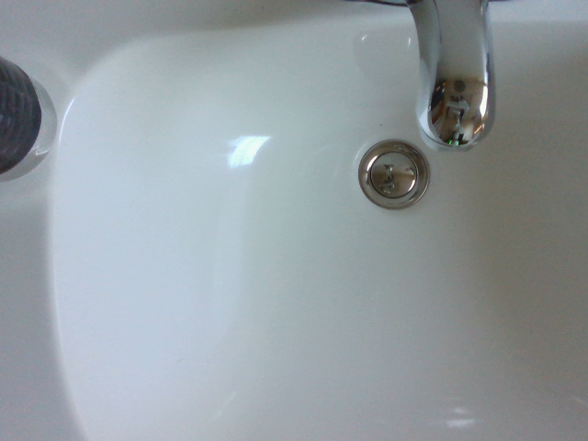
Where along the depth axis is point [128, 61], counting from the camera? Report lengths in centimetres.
30 cm.
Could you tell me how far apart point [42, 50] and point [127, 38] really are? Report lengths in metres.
Estimated: 0.05 m.
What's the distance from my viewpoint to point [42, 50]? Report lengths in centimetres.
Roughly 30 cm from the viewpoint.
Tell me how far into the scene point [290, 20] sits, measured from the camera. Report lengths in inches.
It's about 12 in away.
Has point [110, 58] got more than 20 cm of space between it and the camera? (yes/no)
yes
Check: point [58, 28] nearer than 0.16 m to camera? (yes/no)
no
